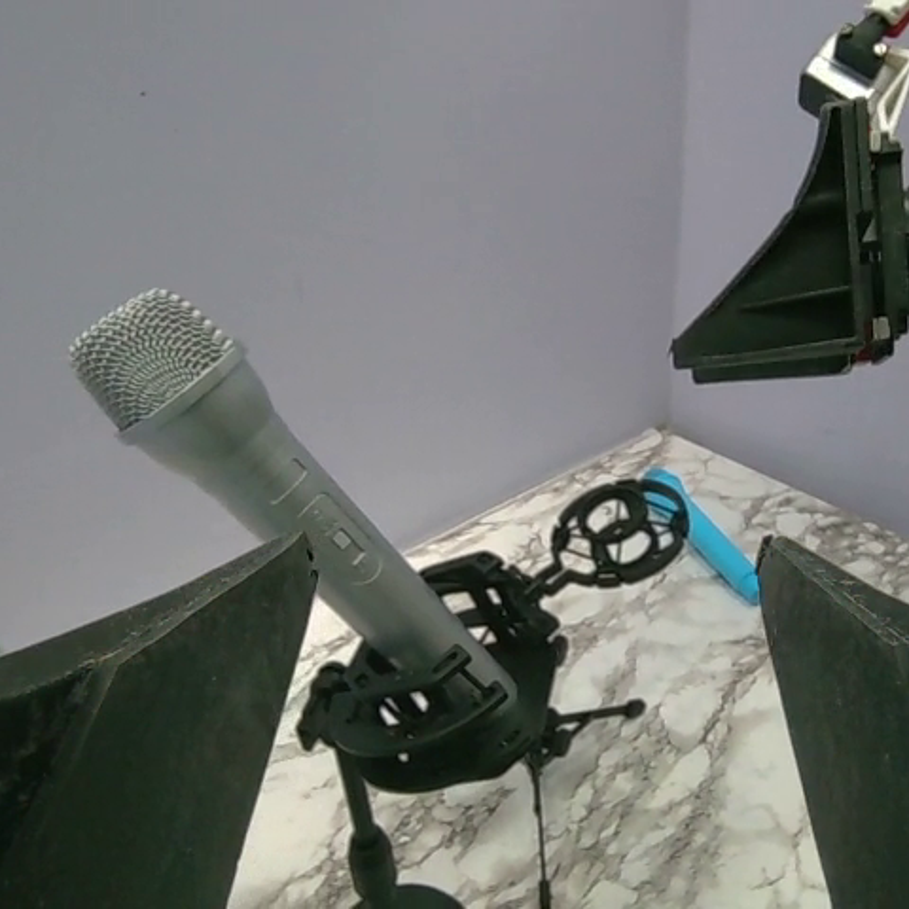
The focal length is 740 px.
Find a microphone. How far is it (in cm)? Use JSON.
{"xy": [178, 389], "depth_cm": 23.5}
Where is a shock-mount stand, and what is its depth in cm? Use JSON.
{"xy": [398, 733], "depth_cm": 28.6}
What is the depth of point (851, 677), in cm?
10.3
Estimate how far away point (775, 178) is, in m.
0.879
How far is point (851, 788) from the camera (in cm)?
10.3
